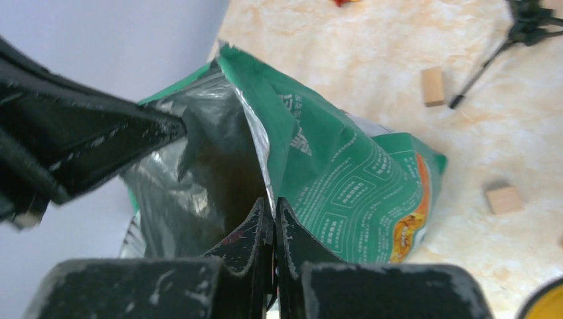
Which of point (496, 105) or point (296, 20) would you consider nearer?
point (496, 105)

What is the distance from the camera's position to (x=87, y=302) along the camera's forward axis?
0.099 feet

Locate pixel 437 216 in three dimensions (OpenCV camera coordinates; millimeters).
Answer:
(221, 78, 403)

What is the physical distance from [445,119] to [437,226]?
0.155 meters

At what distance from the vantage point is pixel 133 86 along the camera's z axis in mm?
646

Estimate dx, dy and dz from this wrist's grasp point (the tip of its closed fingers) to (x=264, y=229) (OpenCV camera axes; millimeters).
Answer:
(-2, 3, -50)

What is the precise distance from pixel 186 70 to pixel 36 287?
0.615m

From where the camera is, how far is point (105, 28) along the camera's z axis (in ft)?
1.841

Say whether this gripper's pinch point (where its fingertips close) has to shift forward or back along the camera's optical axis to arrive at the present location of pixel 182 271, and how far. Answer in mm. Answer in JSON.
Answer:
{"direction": "back", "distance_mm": 117}

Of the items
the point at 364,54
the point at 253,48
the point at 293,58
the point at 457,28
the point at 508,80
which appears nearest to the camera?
the point at 508,80

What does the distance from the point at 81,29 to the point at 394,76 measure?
572mm

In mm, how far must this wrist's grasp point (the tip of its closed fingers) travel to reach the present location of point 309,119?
59

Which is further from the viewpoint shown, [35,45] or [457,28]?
[35,45]

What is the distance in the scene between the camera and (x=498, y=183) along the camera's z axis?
0.371 metres

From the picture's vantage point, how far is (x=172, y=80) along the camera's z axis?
714mm

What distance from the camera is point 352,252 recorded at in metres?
0.208

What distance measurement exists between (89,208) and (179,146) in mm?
623

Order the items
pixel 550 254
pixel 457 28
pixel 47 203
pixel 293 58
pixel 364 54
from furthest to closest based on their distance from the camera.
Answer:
pixel 293 58, pixel 364 54, pixel 457 28, pixel 550 254, pixel 47 203

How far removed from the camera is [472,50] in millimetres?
404

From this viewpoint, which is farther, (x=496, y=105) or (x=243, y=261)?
(x=496, y=105)

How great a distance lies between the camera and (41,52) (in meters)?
0.499

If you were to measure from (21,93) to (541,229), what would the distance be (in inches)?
19.76

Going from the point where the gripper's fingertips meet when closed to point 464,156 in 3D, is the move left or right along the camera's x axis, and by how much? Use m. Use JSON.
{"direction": "right", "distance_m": 0.258}

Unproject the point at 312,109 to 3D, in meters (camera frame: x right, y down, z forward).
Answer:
(0.019, -0.032, 0.179)

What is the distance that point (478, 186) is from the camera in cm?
38.3

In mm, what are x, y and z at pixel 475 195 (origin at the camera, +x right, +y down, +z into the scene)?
(262, 46, 384)

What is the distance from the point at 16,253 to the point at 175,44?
566mm
